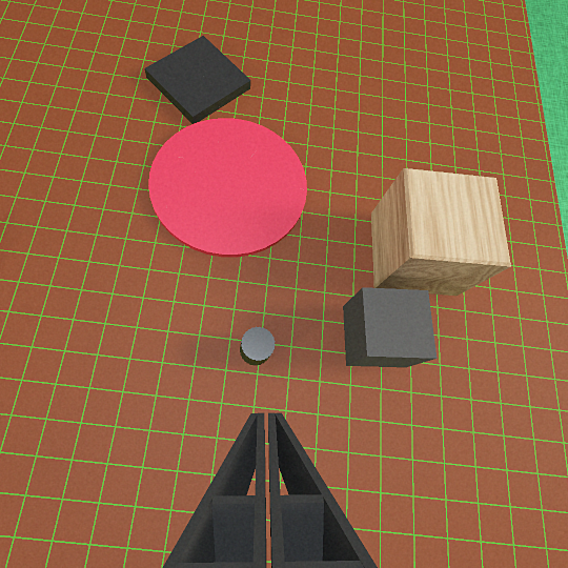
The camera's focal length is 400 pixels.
The alignment correction needed for the coaster near (x=227, y=187) in the end effector's frame is 22 millimeters to the left and 50 millimeters up.
The straight-line distance between the gripper tips and the block near (x=388, y=328) is 120 millimeters.
Centering the claw on the tile near (x=198, y=79) means moving it 43 millimeters to the left and 119 millimeters up.
